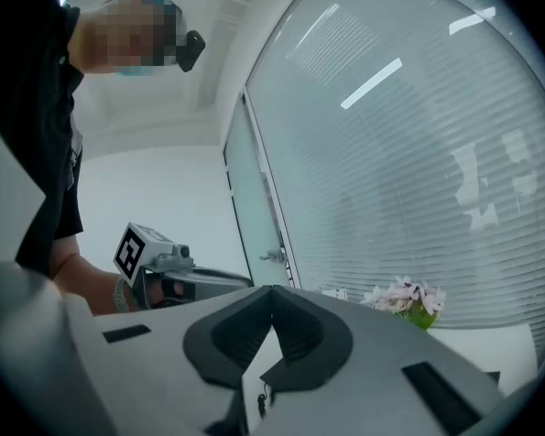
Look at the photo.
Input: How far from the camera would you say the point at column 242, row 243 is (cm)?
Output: About 156.1 centimeters
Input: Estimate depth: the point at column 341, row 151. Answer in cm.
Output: About 41.1 centimeters
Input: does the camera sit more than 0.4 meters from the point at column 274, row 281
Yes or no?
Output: Yes
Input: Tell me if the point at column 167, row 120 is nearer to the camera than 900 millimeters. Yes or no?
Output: No
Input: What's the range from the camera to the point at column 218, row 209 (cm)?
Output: About 154.3 centimeters
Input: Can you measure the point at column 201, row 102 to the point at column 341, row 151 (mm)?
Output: About 2509 millimeters
